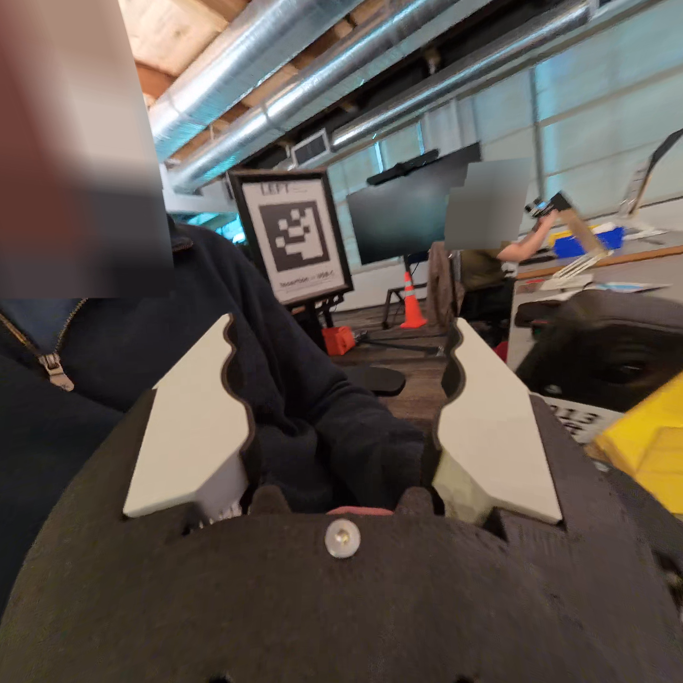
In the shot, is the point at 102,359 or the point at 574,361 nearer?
the point at 574,361

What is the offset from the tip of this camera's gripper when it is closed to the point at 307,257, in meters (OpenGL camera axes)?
(-0.085, 0.196, -0.562)

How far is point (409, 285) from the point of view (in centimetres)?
364.7

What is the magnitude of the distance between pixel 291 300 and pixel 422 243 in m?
3.351

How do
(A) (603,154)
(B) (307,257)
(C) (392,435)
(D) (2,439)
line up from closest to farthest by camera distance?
(D) (2,439), (C) (392,435), (B) (307,257), (A) (603,154)

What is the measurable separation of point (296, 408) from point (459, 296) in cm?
204.0

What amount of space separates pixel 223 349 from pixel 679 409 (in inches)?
22.33

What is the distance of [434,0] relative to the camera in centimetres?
226.1

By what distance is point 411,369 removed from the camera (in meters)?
2.537

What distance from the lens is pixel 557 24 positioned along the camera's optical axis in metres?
2.947

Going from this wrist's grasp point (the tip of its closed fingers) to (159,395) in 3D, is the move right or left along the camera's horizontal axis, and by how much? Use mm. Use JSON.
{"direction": "left", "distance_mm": 53}

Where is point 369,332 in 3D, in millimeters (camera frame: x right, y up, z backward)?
(402, 134, -4074)

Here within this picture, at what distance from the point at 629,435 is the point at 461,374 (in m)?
0.364

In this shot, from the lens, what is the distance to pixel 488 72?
3.366m

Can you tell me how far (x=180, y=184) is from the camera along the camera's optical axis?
4.211 metres

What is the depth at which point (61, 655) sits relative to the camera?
0.040 meters

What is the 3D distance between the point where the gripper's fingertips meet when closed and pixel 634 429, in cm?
39.3

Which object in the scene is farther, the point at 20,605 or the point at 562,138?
the point at 562,138

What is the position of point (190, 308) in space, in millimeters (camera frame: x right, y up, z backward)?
(-151, 33, -287)

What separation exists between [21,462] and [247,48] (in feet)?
10.968

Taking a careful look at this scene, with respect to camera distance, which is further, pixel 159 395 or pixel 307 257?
pixel 307 257

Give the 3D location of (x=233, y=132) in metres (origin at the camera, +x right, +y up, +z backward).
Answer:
(-1.313, 2.554, -3.495)

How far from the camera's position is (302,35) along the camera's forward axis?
2.314m

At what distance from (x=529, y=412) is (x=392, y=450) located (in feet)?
0.670

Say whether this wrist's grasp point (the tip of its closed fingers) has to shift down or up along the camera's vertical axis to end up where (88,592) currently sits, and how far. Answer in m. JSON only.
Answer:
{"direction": "down", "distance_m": 0.055}

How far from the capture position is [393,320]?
14.541ft

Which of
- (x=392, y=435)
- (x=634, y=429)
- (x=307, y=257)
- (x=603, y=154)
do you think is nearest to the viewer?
(x=392, y=435)
